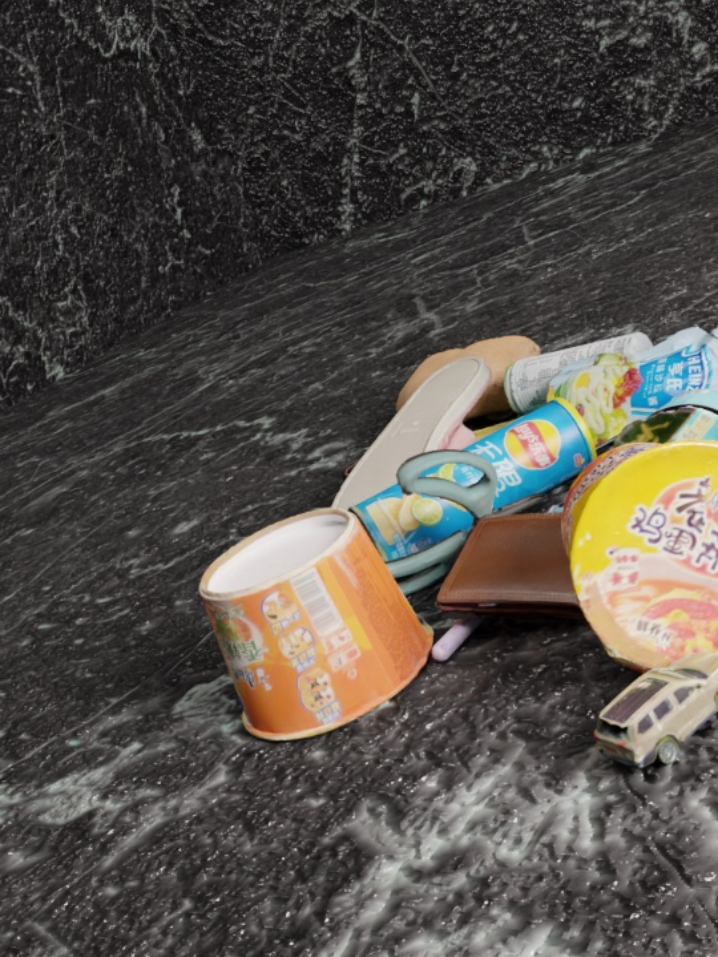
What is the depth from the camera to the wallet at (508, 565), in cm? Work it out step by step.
Edges: (436, 599), (577, 599)
True size across the line of sight ~ 10.0 cm
Apparent size = 577 - 436 = 141 px
Focal length ~ 1220 px
Distance from the camera = focal length * true size / apparent size = 1220 * 10.0 / 141 = 86.5 cm
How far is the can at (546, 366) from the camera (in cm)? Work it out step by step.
Edges: (508, 401), (643, 332)
True size across the line of sight ~ 14.8 cm
Apparent size = sqrt((643 - 508)**2 + (401 - 332)**2) = 152 px
Distance from the camera = focal length * true size / apparent size = 1220 * 14.8 / 152 = 118.8 cm
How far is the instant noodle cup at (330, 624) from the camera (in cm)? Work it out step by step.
Edges: (264, 528), (359, 717)
True size across the line of sight ~ 15.1 cm
Apparent size = sqrt((359 - 264)**2 + (717 - 528)**2) = 212 px
Distance from the camera = focal length * true size / apparent size = 1220 * 15.1 / 212 = 86.9 cm
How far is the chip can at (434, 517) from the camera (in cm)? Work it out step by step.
Edges: (366, 528), (584, 427)
True size across the line of sight ~ 20.6 cm
Apparent size = sqrt((584 - 366)**2 + (528 - 427)**2) = 240 px
Distance from the camera = focal length * true size / apparent size = 1220 * 20.6 / 240 = 104.7 cm
